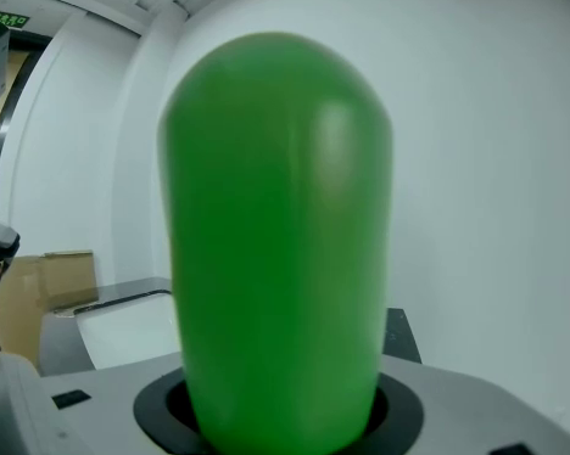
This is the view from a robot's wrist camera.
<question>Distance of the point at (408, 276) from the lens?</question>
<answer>339 mm</answer>
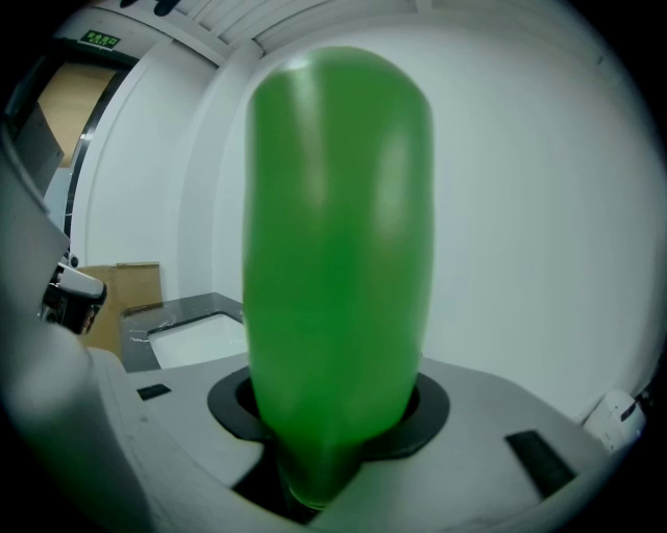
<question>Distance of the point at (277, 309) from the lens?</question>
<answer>43 mm</answer>
